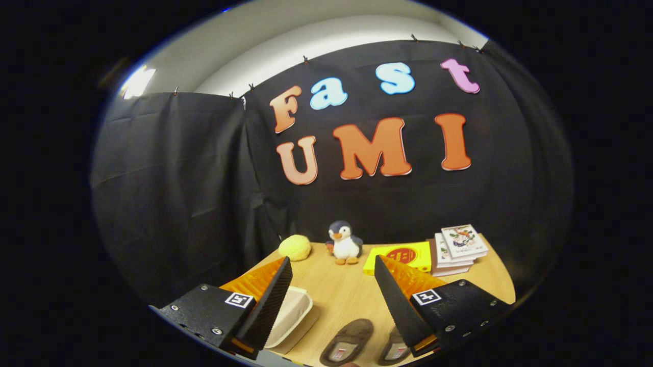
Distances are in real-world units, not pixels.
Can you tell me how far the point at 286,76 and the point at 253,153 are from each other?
74.8 cm

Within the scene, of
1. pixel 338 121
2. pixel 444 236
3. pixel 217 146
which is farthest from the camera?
pixel 217 146

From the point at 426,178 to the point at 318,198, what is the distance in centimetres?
63.7

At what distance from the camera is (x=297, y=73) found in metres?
0.88

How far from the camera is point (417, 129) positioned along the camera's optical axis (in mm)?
685

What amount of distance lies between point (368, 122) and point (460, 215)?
737 mm

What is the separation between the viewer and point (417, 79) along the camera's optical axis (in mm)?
601

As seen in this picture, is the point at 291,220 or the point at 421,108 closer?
the point at 421,108

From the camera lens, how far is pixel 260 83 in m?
1.05

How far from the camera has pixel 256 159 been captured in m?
1.20

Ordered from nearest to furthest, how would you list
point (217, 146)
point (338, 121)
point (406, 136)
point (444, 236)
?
point (444, 236)
point (406, 136)
point (338, 121)
point (217, 146)

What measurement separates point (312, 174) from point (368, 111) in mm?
523

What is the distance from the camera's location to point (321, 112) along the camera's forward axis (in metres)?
0.88

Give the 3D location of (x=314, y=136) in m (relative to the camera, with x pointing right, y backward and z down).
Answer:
(-0.097, -0.938, -0.361)

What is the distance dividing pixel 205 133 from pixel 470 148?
1.65m

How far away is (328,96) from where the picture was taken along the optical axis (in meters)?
0.84

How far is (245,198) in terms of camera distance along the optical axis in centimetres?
114.2

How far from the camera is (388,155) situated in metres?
0.78

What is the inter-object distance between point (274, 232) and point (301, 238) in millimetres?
559

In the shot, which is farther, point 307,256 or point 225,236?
point 225,236

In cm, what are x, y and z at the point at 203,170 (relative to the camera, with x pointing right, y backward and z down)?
(-86.4, -88.7, -15.3)

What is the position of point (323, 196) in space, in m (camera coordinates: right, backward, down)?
(-0.043, -1.003, 0.043)
